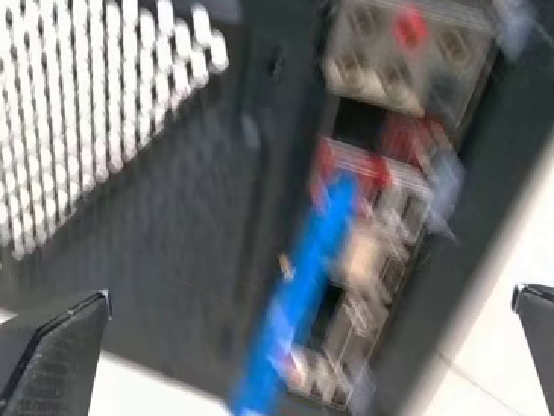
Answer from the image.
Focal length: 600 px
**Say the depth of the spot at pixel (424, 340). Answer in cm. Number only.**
19.5

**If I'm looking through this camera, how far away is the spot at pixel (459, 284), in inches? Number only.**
7.1

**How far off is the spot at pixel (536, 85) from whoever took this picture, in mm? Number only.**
147

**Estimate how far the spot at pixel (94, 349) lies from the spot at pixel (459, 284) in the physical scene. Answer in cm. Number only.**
12.1

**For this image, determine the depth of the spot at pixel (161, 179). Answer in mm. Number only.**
190

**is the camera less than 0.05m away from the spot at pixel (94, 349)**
no

